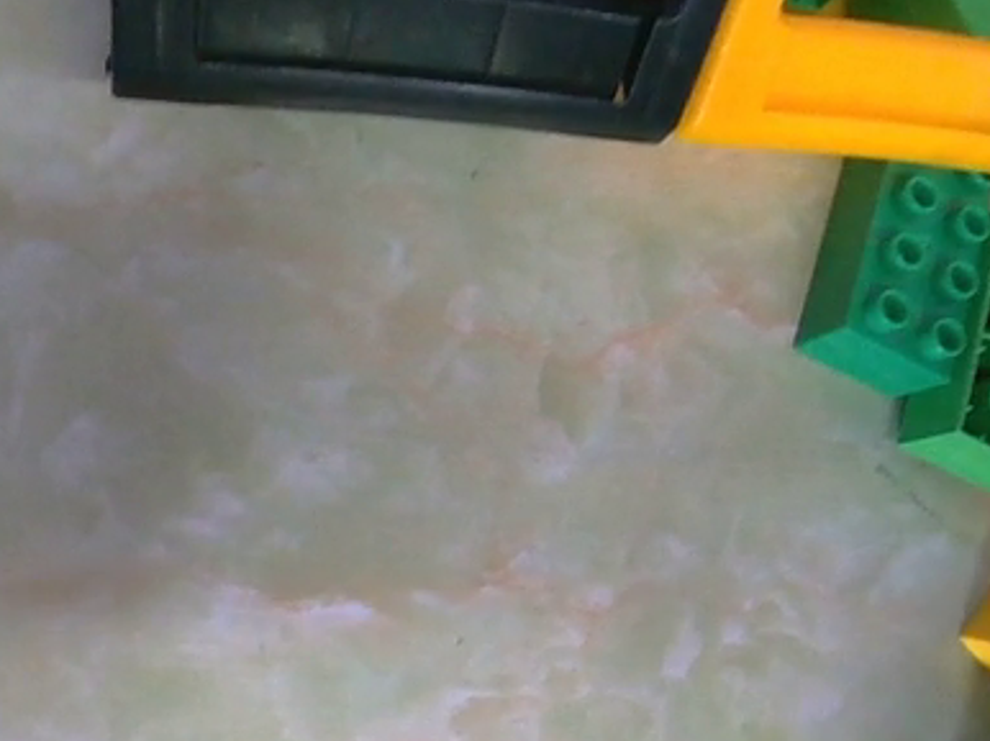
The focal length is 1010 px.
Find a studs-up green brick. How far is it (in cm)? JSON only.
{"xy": [901, 278], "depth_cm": 24.3}
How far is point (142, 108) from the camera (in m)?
0.221
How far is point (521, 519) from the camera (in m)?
0.228
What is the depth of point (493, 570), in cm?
22.4
